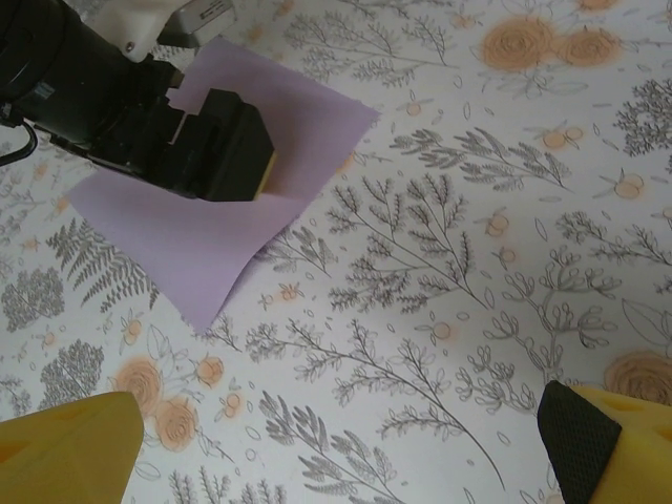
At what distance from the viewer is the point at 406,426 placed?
21.2 cm

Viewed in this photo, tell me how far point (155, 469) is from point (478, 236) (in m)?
0.24

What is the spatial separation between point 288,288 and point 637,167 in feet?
0.69

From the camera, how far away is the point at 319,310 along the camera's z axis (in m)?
0.25

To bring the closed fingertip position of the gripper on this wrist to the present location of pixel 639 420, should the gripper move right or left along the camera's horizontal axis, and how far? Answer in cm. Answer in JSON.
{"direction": "right", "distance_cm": 5.2}

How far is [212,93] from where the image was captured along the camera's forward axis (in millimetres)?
230

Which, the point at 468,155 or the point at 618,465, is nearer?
the point at 618,465

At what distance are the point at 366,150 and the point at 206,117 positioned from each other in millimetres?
106

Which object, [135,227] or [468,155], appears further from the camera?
[135,227]

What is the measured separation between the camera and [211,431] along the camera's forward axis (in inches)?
9.63

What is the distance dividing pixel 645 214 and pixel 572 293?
5.6 centimetres

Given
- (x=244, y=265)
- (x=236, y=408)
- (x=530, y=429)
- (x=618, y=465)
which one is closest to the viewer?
(x=618, y=465)

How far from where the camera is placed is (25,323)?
1.065 feet

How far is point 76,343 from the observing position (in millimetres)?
301

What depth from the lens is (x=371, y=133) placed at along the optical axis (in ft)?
0.92

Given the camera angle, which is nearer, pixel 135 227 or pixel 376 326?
pixel 376 326

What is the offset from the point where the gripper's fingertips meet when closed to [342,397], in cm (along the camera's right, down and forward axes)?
(0.1, 4.5, 13.4)

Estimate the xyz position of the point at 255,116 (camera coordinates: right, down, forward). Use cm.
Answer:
(-4.9, -7.9, 23.8)

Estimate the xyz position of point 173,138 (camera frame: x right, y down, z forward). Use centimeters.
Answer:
(-9.1, -6.2, 22.3)

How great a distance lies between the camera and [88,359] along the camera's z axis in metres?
0.29

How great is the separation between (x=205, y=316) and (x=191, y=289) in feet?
0.08

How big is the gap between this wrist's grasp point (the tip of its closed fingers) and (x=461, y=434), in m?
0.14

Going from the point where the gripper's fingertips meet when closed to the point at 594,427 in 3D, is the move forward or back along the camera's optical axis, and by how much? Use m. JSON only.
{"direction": "back", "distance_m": 0.017}

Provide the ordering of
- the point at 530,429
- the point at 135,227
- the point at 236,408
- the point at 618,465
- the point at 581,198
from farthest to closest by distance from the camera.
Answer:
the point at 135,227, the point at 236,408, the point at 581,198, the point at 530,429, the point at 618,465

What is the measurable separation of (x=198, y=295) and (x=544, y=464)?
22.3cm

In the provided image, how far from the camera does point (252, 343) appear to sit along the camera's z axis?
0.26 m

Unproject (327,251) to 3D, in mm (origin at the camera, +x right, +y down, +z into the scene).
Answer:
(-8, 0, 261)
